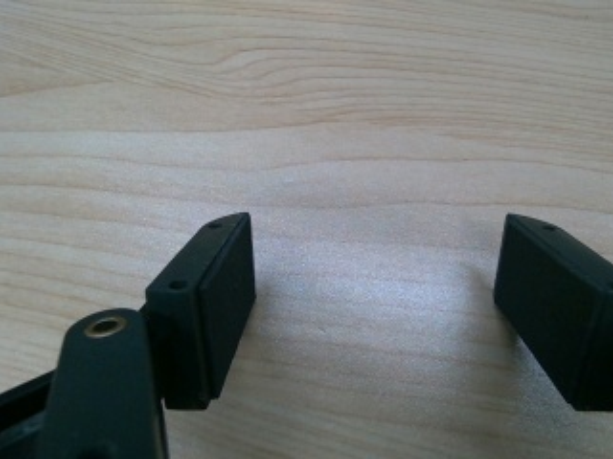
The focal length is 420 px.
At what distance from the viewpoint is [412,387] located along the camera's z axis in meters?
0.098

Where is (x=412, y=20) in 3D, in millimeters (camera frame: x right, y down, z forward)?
(42, -82, 160)

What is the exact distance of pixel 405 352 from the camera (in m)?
0.101

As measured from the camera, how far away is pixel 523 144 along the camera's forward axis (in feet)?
0.423

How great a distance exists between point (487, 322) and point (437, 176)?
0.151 feet

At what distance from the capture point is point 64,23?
0.169 meters

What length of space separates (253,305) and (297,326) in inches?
0.51

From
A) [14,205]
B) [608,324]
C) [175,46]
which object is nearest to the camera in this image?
[608,324]

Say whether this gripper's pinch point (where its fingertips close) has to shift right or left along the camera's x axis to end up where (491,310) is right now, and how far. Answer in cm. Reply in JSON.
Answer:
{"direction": "right", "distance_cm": 3.0}

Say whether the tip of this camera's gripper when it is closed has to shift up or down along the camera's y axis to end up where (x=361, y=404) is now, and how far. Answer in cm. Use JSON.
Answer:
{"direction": "down", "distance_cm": 3.5}

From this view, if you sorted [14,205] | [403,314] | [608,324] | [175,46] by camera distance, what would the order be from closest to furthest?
[608,324] → [403,314] → [14,205] → [175,46]

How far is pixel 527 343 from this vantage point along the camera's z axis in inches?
3.19

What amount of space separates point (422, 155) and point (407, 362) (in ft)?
0.210

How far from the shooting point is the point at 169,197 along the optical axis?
0.416 ft

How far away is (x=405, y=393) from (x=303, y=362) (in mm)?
25

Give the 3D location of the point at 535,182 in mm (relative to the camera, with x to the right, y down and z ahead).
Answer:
(70, -14, 122)

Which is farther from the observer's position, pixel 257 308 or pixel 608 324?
pixel 257 308

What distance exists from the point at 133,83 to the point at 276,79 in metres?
0.050

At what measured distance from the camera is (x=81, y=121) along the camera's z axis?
14.3cm

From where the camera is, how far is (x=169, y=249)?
4.67 inches

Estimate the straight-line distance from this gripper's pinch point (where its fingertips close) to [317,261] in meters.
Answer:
0.016

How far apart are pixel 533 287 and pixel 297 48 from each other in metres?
0.120

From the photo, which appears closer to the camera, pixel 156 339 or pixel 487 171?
pixel 156 339

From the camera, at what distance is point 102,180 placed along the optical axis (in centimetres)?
13.1

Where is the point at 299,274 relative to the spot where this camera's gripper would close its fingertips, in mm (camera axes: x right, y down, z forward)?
(-20, 6, 2)

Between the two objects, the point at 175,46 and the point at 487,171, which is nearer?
the point at 487,171

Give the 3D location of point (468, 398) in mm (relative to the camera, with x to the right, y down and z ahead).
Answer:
(38, 40, 95)
